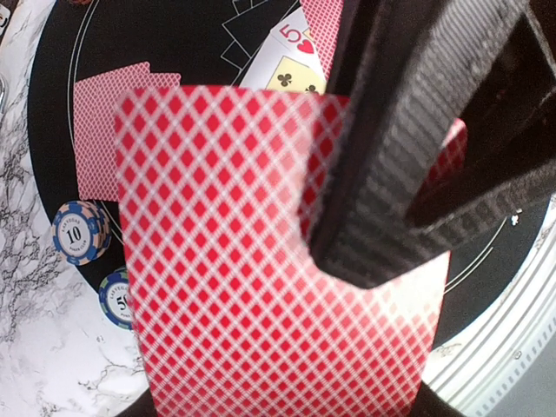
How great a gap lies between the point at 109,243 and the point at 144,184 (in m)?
0.167

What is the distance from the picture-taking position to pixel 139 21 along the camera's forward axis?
163 millimetres

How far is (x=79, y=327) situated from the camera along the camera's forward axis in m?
0.184

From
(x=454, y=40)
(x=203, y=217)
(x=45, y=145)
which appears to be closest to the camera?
(x=454, y=40)

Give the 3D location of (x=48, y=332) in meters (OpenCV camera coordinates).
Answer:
(-0.202, 0.101, 0.182)

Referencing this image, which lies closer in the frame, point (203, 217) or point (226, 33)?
point (203, 217)

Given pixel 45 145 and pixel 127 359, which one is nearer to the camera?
pixel 45 145

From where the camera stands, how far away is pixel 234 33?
17.0 cm

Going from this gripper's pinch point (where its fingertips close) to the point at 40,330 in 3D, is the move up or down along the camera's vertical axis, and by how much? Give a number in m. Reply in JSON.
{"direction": "down", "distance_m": 0.048}

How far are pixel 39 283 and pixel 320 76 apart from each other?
0.267 meters

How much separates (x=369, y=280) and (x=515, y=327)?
0.298 metres

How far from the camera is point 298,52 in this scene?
0.175 metres

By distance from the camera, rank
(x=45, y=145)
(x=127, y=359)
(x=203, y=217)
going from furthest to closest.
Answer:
(x=127, y=359)
(x=45, y=145)
(x=203, y=217)

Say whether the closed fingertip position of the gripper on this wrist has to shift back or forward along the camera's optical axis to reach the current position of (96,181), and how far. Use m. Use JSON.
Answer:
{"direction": "forward", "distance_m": 0.079}

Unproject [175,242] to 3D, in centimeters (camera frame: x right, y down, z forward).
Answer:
(-1.8, 0.5, 4.6)

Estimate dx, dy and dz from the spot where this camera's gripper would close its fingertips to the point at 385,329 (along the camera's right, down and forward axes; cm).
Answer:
(1.9, -3.0, -4.0)

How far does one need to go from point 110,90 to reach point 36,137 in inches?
2.97

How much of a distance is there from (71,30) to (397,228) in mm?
263

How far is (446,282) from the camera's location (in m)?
0.200

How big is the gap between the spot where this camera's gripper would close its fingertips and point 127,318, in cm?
12.4

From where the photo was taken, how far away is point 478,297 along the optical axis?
0.204 meters

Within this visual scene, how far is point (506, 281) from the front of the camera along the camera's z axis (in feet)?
0.674

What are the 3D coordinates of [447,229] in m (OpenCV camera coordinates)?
(0.026, 0.002, 0.042)

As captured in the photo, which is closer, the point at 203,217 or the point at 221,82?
the point at 203,217

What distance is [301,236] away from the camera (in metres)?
0.048

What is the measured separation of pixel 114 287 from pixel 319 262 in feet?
0.539

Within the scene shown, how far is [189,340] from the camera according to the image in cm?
5.0
